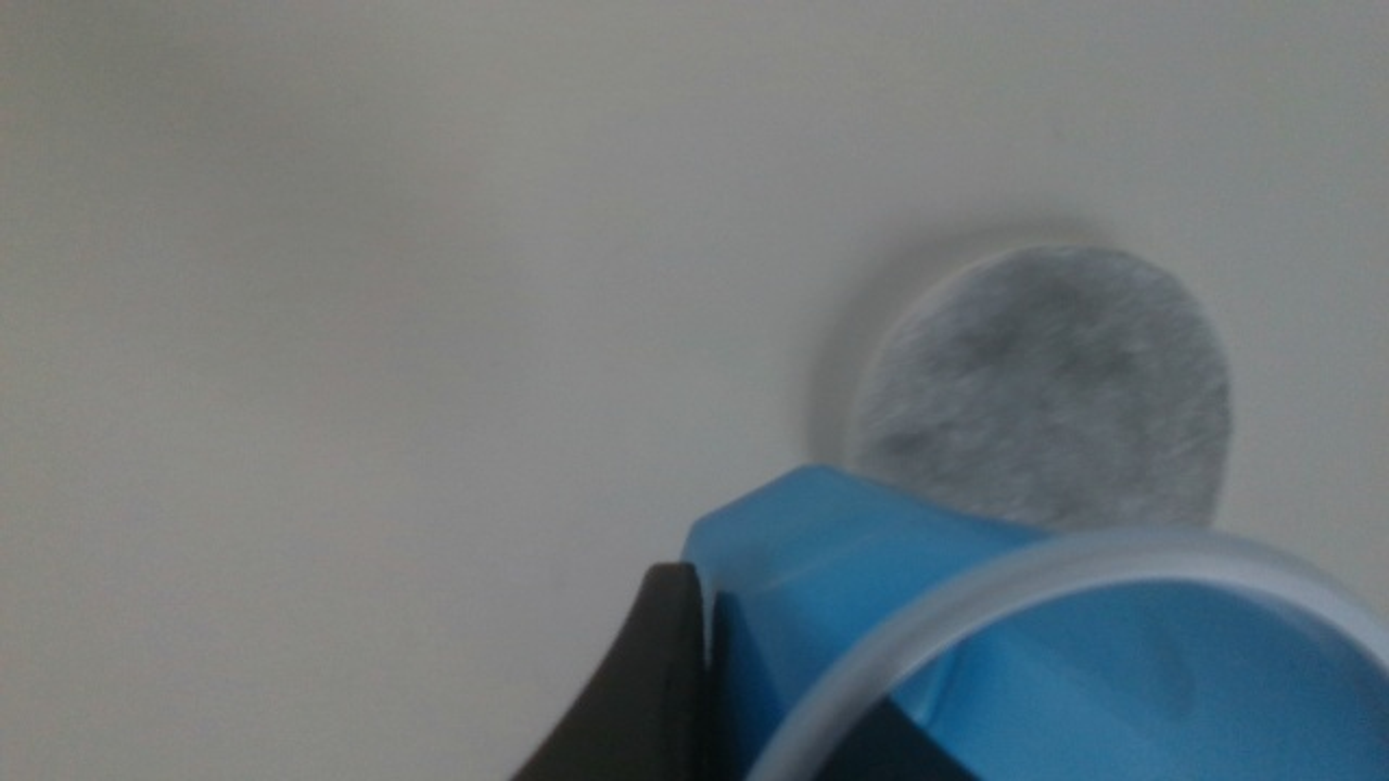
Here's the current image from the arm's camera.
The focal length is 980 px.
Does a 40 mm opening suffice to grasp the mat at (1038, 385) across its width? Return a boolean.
False

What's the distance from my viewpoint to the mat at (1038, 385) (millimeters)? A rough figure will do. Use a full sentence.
In this image, the depth of the mat at (1038, 385) is roughly 211 mm.

